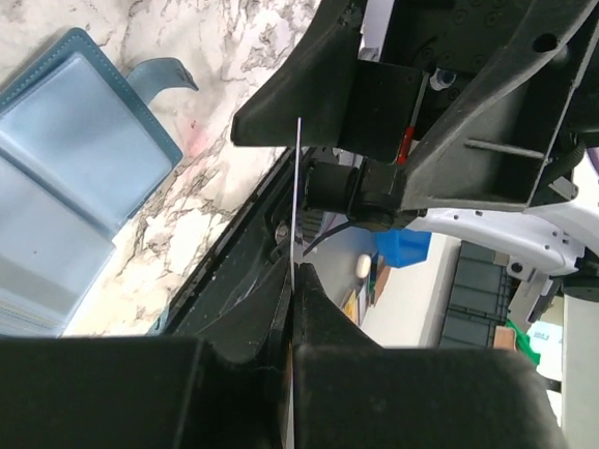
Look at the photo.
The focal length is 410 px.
So how far away from us is the spot at (x=263, y=205) in this picture, in cm? Roughly is fine.
45
Does the spot at (x=103, y=185) or the spot at (x=418, y=1) sit farther from the camera?
spot at (x=103, y=185)
Give me the depth of the spot at (x=515, y=399). Answer in cm. Roughly is fine.
3
